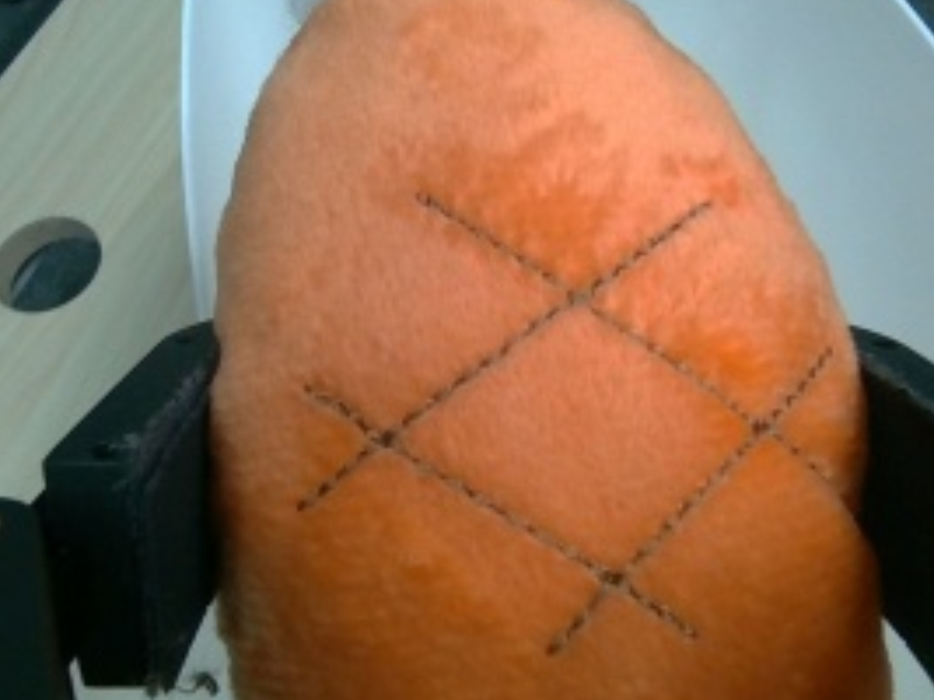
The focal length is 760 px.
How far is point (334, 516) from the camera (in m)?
0.068
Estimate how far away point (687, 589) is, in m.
0.067
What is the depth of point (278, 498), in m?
0.071
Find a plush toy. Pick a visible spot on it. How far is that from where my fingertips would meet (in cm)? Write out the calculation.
Where the fingertips would meet: at (519, 365), depth: about 11.4 cm
Plush toy: at (536, 369), depth: about 6.7 cm
Ahead = object depth - fingertip depth = 6.7 - 11.4 = -4.7 cm
Right of the fingertips: about -0.2 cm
Down from the fingertips: about -0.3 cm
Total distance = sqrt(ahead^2 + right^2 + down^2) = sqrt((-4.7)^2 + (-0.2)^2 + (-0.3)^2) = 4.7 cm
